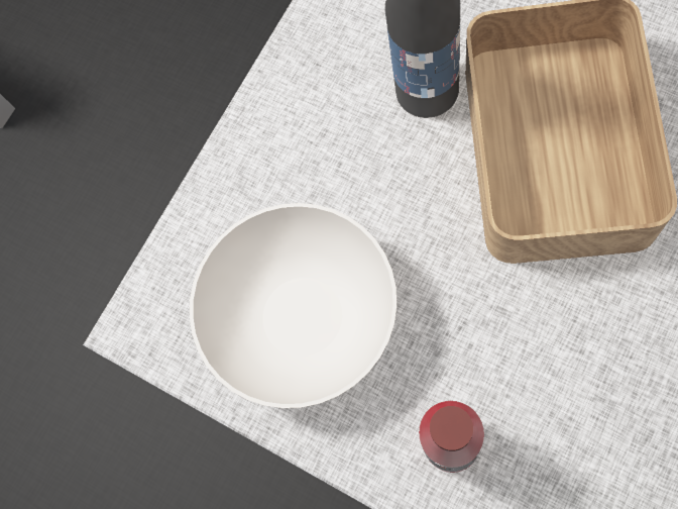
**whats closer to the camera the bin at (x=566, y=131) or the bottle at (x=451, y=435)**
bottle

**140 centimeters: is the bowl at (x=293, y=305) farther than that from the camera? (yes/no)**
no

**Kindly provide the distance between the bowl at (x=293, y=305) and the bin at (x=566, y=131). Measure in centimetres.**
29.3

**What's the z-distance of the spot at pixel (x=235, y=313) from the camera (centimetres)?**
74.2

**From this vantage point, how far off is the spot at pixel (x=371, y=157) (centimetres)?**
78.6

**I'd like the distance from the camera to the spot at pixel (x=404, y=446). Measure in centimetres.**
70.4

